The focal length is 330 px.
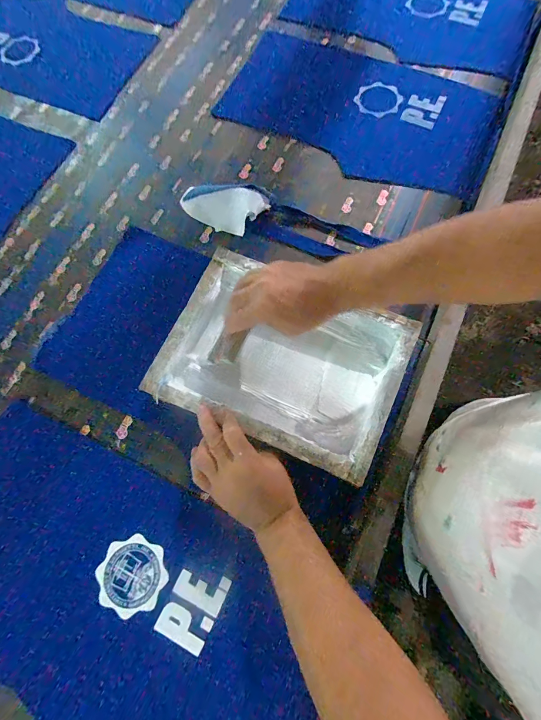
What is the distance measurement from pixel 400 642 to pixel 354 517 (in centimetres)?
12.1

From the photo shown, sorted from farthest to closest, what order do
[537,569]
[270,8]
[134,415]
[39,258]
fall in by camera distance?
[270,8] > [39,258] > [134,415] > [537,569]

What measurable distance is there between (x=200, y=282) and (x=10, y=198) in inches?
18.02

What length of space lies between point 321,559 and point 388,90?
0.826 meters

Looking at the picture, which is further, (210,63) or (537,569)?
(210,63)

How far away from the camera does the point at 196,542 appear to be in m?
0.442

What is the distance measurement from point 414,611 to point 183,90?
97.7cm

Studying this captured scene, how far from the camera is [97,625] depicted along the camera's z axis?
0.400m

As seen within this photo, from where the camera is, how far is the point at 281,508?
39.3 centimetres

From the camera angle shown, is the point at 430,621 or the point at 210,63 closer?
the point at 430,621

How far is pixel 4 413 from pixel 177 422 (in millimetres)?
263

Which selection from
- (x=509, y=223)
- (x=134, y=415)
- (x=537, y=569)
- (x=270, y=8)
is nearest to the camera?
(x=537, y=569)

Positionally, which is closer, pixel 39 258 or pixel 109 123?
pixel 39 258

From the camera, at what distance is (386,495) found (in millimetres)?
423

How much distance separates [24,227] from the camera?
2.017 ft

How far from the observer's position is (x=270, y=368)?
502 millimetres

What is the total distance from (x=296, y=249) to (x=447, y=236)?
0.262 metres

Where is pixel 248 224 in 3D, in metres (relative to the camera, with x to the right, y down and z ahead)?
(-0.038, -0.233, 0.564)

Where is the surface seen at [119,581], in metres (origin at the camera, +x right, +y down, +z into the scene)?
(-0.192, 0.282, 0.421)

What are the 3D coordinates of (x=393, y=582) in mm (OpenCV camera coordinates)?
(133, 241, 357)

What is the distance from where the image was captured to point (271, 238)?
22.16 inches

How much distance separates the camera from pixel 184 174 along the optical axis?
0.643 metres

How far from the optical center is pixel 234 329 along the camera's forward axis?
412 mm
